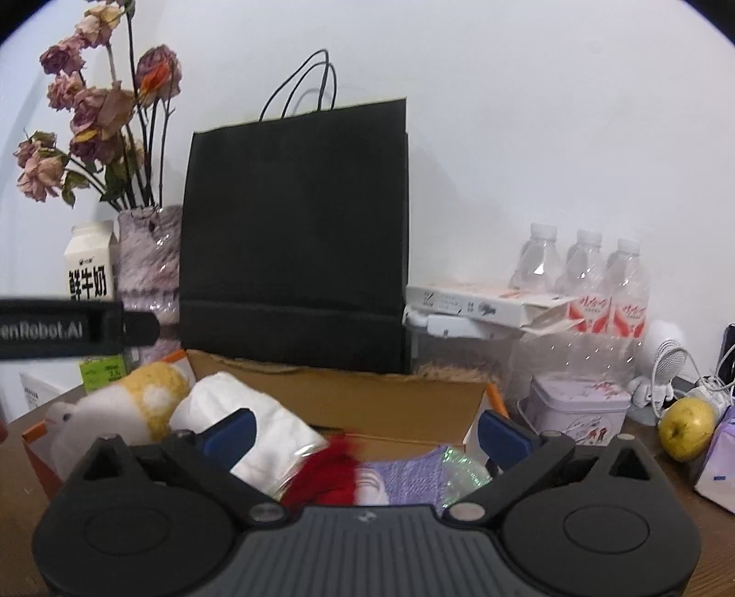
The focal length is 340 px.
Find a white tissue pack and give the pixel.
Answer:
[262,427]

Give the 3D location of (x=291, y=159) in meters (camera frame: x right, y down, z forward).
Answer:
(-0.074, -0.166, 0.295)

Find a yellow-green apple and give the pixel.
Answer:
[686,427]

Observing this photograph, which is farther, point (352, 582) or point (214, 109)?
point (214, 109)

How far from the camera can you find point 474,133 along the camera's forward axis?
0.35m

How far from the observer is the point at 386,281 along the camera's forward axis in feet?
0.98

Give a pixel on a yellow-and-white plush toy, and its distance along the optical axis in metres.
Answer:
(133, 399), 0.169 metres

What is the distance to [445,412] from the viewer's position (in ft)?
1.01

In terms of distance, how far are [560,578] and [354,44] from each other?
529mm

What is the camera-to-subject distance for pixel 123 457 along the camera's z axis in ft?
0.21

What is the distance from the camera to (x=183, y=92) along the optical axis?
0.40m

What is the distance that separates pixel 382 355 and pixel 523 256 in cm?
21.3

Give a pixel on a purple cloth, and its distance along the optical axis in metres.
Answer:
(413, 470), 0.188 metres

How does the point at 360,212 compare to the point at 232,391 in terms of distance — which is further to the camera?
the point at 360,212

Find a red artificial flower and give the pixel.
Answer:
(331,473)

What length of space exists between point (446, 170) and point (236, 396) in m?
0.34

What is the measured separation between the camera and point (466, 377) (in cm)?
30.7

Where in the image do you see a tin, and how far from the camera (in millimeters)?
[576, 408], 274 millimeters

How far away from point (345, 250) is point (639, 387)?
0.41 m

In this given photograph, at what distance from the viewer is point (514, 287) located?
0.37 m

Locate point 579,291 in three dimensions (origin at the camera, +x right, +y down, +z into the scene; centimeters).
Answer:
(24.6, -4.6, 34.2)

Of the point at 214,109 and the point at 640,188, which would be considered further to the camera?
the point at 214,109

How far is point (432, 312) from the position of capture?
315 millimetres
